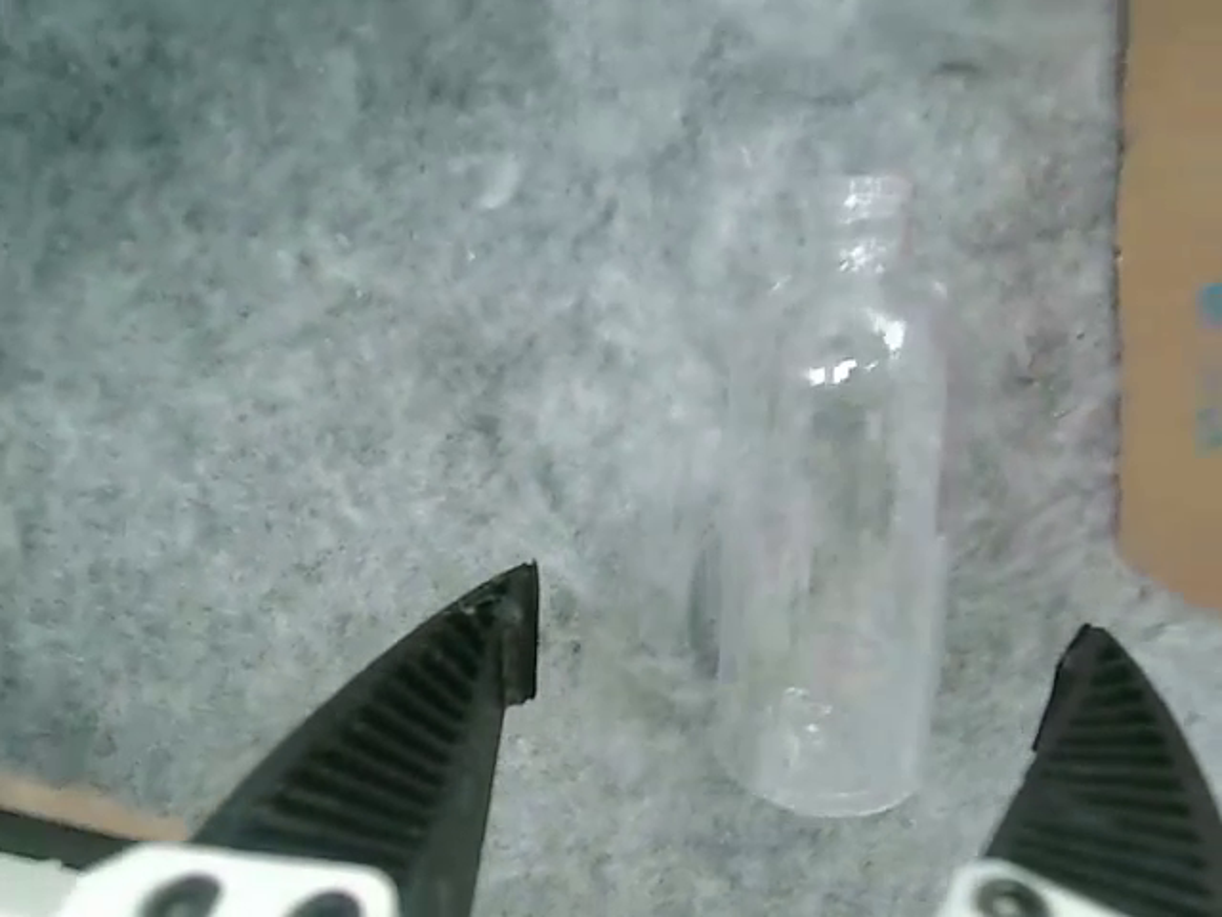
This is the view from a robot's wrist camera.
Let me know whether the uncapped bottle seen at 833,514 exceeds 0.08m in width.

No.

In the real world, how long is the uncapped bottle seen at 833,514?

About 0.145m.

